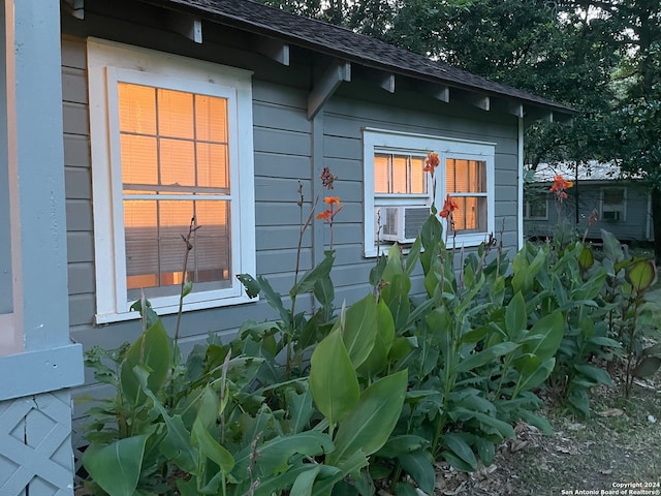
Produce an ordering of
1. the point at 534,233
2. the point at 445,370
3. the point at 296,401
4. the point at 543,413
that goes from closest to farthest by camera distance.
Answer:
the point at 296,401
the point at 445,370
the point at 543,413
the point at 534,233

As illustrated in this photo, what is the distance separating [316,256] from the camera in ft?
14.5

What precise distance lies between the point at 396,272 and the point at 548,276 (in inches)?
62.2

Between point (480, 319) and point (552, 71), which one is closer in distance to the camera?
point (480, 319)

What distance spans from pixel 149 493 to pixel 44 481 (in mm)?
343

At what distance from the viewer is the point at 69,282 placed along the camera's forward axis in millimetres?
3092

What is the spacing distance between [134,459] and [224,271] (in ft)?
7.36

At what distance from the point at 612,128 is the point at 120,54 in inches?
436

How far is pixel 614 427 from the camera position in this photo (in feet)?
12.4

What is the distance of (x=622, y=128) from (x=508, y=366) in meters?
10.2

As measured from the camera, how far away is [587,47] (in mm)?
12656

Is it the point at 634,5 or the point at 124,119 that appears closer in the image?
the point at 124,119

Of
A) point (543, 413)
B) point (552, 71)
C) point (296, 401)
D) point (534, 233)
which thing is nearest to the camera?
point (296, 401)

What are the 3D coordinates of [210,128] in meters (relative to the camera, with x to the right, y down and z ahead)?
(-0.81, -0.80, 3.77)

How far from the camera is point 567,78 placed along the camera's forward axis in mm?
12000

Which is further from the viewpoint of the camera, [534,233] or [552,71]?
[534,233]

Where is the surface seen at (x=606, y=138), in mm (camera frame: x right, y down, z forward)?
(5918, -2334, 11953)

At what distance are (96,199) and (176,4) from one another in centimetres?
117

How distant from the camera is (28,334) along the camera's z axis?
1852 millimetres

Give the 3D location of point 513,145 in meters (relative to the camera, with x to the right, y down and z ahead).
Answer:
(2.16, -1.21, 6.57)

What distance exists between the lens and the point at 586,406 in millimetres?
3840

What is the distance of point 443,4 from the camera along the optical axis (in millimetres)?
12766

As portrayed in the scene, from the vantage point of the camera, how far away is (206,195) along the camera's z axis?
12.2ft
